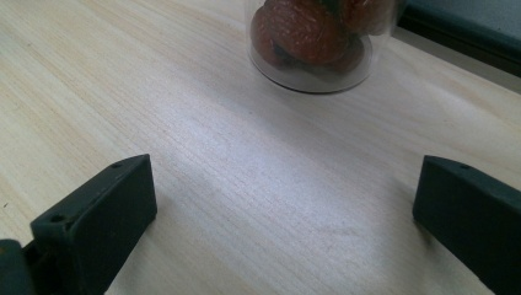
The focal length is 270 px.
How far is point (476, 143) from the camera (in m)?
0.11
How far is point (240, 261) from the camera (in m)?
0.09
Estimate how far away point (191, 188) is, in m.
0.10
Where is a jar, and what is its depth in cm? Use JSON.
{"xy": [318, 38], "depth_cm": 9.8}
